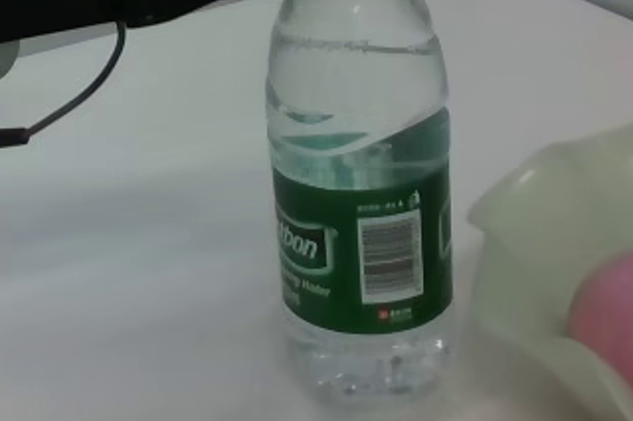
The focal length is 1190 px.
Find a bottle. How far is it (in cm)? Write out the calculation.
Location: (357, 84)
Endpoints: (270, 135), (448, 131)
Apparent span = sqrt((448 - 270)^2 + (135 - 131)^2) = 178 px
True span: about 5.7 cm
Depth = focal length * true span / apparent span = 1190 * 5.7 / 178 = 38.1 cm
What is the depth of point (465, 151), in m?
0.593
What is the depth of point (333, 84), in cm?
37.9
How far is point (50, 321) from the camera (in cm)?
51.3
